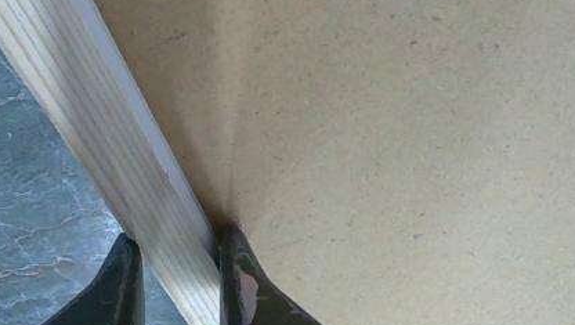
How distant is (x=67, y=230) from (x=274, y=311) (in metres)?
0.083

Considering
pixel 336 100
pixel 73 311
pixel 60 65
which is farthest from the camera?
pixel 336 100

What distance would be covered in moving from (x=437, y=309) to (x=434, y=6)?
0.100 m

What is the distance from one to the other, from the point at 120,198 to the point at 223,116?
0.099ft

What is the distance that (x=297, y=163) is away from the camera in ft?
0.468

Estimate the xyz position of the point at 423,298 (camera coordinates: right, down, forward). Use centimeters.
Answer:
(3.9, 4.0, 18.3)

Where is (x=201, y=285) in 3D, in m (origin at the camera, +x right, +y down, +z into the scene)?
(-0.024, 0.033, 0.160)

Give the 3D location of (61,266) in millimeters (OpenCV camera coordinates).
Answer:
(-65, 30, 164)

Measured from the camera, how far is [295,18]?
119 millimetres

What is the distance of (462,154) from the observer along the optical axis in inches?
5.77

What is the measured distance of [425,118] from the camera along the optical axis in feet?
0.457

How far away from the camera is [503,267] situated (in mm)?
175

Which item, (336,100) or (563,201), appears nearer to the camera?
(336,100)

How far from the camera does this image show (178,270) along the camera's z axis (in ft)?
0.505

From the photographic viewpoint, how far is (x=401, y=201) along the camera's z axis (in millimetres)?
153

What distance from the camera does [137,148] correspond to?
0.127 metres

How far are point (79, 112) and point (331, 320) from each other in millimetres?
107

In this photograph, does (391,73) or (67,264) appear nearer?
(391,73)

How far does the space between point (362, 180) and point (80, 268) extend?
8.4cm

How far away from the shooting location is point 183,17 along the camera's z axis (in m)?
0.115

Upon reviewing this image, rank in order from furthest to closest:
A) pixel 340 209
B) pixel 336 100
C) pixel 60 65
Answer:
1. pixel 340 209
2. pixel 336 100
3. pixel 60 65

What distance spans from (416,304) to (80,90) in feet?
0.393

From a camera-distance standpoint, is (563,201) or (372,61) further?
(563,201)
